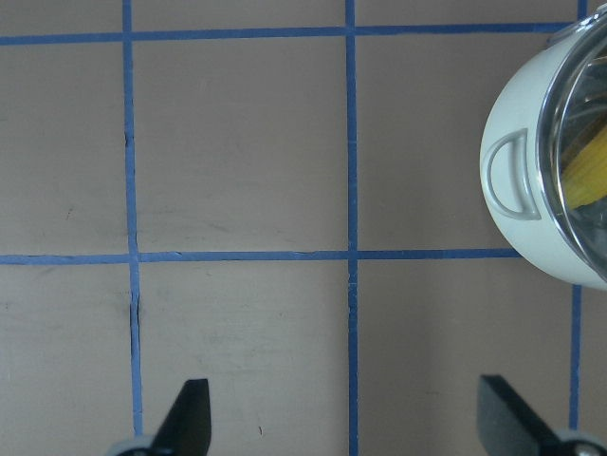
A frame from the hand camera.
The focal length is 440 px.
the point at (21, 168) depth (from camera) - 47.4 centimetres
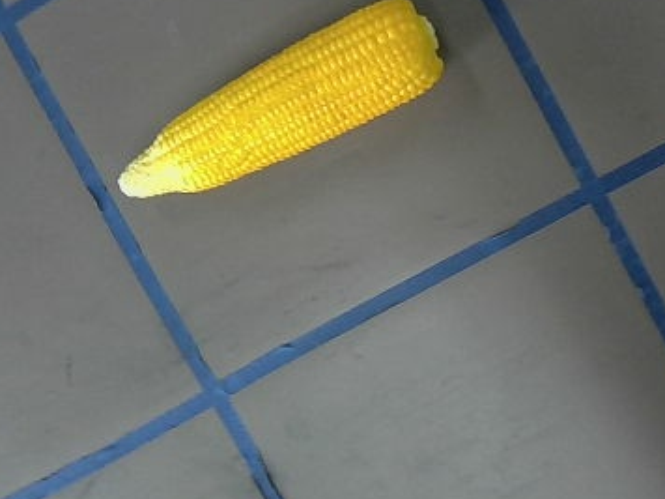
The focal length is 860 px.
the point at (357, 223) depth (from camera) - 46.7 centimetres
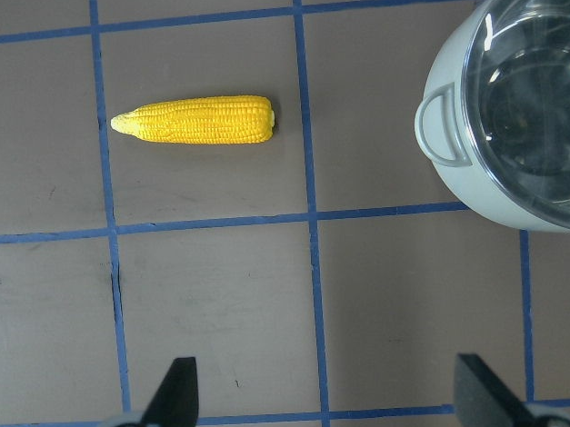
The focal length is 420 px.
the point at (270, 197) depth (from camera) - 48.6 centimetres
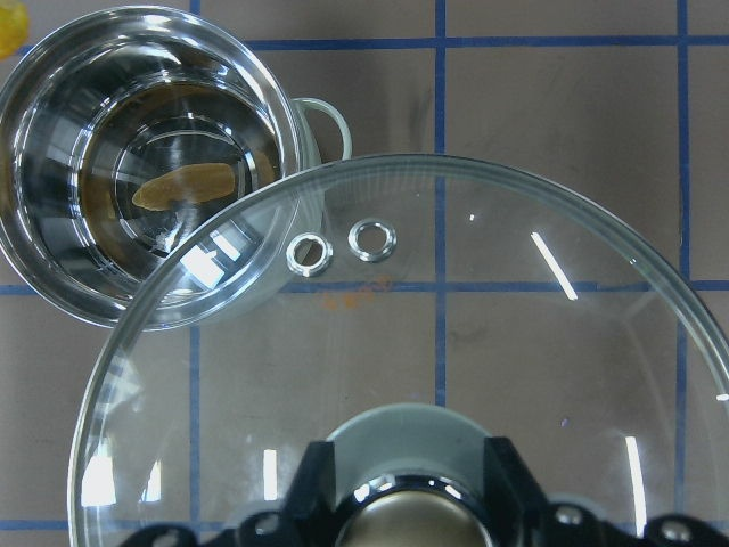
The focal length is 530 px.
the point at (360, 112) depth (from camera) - 50.4 centimetres
